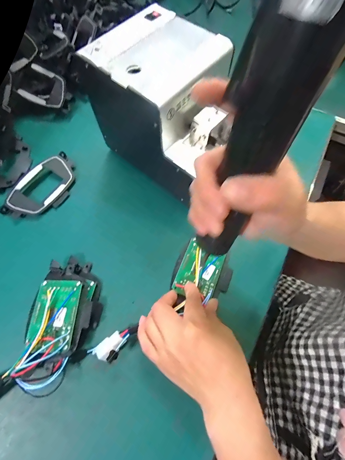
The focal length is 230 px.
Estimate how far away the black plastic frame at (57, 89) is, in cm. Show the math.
Edges: (19, 88), (59, 108)
True size ≈ 7.7 cm
Apparent size = sqrt((59 - 19)^2 + (108 - 88)^2) = 45 px
Depth = focal length * true size / apparent size = 230 * 7.7 / 45 = 39.4 cm
